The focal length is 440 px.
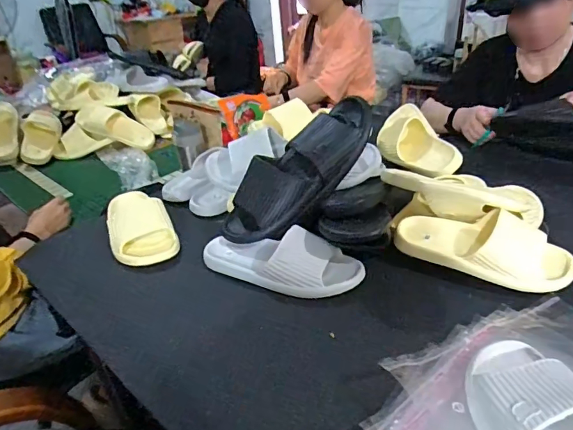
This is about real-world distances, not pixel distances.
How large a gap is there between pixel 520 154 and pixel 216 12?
1699 millimetres

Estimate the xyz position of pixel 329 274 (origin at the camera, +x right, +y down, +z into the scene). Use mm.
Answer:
(66, 91, 661)

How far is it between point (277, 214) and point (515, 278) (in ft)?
1.23

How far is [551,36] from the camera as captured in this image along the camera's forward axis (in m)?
1.03

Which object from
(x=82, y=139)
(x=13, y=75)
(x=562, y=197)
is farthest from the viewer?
(x=13, y=75)

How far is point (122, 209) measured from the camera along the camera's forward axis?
85.8cm

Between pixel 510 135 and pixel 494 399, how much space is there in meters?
0.66

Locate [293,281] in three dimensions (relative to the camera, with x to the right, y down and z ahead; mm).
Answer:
(10, 100, 659)

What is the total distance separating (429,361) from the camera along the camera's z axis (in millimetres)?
511

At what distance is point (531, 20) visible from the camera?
3.295 ft

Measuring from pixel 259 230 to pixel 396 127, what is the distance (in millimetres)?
497

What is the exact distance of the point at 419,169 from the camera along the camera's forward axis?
0.96 m

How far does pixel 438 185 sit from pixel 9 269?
0.81m

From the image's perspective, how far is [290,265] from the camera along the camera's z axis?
0.67 m

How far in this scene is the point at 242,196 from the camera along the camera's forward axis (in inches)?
30.07

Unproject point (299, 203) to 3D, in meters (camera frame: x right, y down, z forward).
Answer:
(0.022, -0.019, 0.735)

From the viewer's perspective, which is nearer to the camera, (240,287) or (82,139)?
(240,287)

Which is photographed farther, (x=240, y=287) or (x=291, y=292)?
(x=240, y=287)

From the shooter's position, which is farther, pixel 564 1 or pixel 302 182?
pixel 564 1

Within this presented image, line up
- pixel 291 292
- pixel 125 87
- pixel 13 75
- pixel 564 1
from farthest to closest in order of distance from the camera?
pixel 13 75, pixel 125 87, pixel 564 1, pixel 291 292

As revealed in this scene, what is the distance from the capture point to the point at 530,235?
630 millimetres

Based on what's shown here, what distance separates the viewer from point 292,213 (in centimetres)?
73.3

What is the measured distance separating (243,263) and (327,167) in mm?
212
